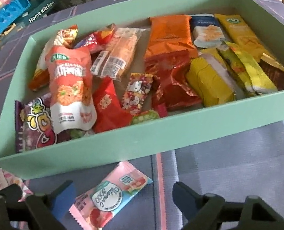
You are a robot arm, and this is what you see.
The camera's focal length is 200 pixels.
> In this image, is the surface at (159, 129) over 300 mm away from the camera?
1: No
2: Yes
1
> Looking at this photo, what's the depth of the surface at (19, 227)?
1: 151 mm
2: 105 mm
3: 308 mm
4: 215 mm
1
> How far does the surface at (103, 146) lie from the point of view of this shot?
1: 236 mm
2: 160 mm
2
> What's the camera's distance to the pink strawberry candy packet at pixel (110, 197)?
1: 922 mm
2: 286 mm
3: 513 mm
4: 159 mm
4
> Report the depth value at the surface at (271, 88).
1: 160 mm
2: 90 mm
1
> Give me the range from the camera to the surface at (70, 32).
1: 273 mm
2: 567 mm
1
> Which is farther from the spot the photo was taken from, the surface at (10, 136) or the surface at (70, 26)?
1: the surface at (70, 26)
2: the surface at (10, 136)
1
